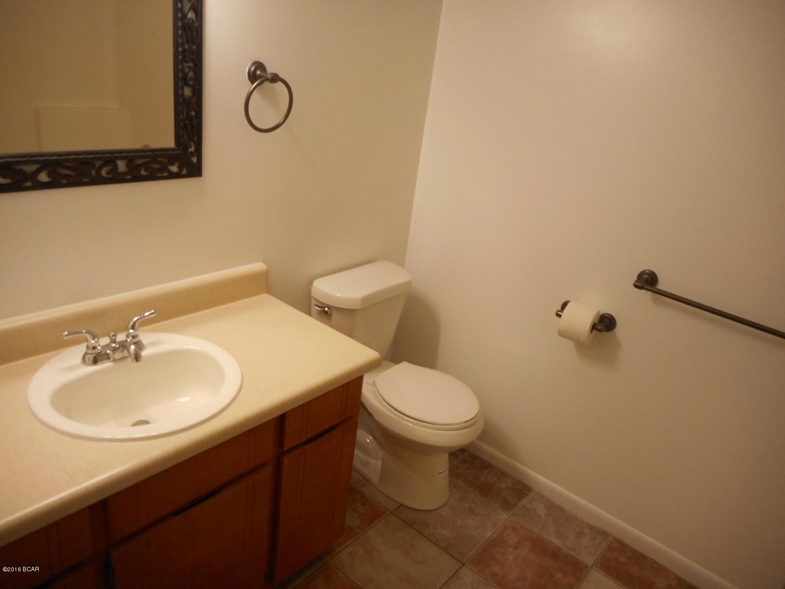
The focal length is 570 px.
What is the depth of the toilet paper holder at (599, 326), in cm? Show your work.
Edges: (557, 309), (615, 328)
Actual size ~ 22.2 cm
Size in the image = sqrt((615 - 557)**2 + (328 - 309)**2) = 61 px
Depth = focal length * actual size / size in the image = 570 * 22.2 / 61 = 207.4 cm
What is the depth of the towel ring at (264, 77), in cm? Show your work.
Edges: (262, 62), (262, 133)
Actual size ~ 21.0 cm
Size in the image = 133 - 62 = 71 px
Depth = focal length * actual size / size in the image = 570 * 21.0 / 71 = 168.6 cm
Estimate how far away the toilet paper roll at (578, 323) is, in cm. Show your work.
Edges: (583, 304), (570, 340)
Actual size ~ 14.1 cm
Size in the image = sqrt((583 - 570)**2 + (340 - 304)**2) = 38 px
Depth = focal length * actual size / size in the image = 570 * 14.1 / 38 = 211.5 cm
